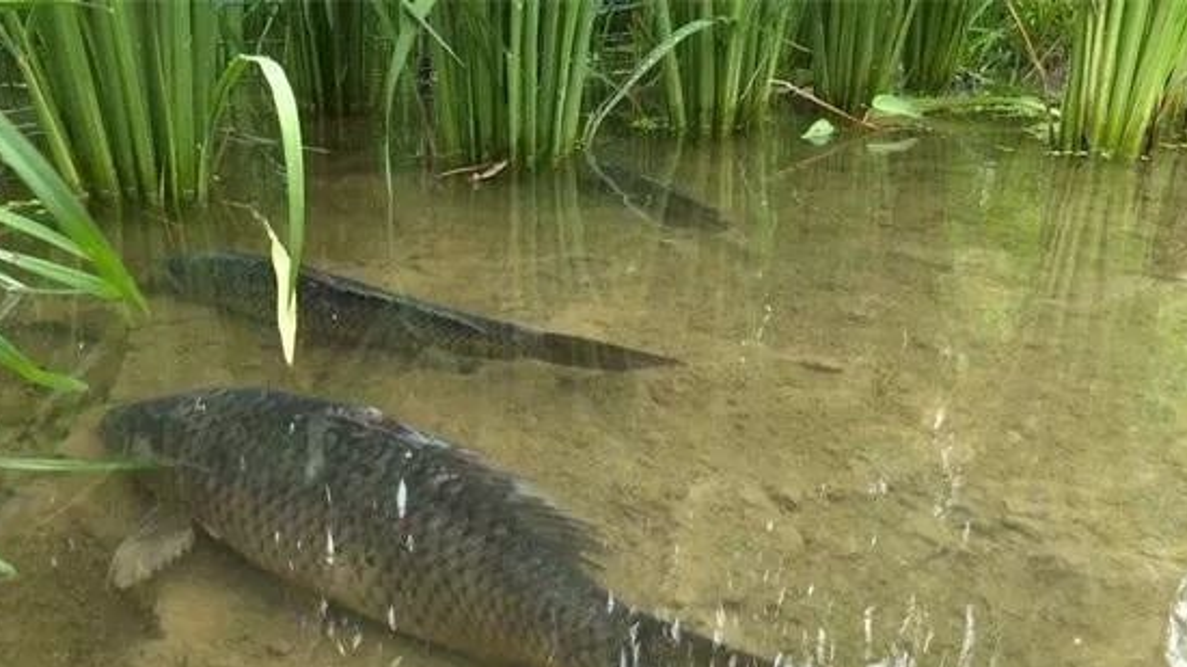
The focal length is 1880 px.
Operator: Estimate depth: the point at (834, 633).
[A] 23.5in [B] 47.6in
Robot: B
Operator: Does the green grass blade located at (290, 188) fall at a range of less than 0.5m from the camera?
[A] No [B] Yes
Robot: A
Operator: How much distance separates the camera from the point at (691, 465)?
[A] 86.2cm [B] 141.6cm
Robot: B
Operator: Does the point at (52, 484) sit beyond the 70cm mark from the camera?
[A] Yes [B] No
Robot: A
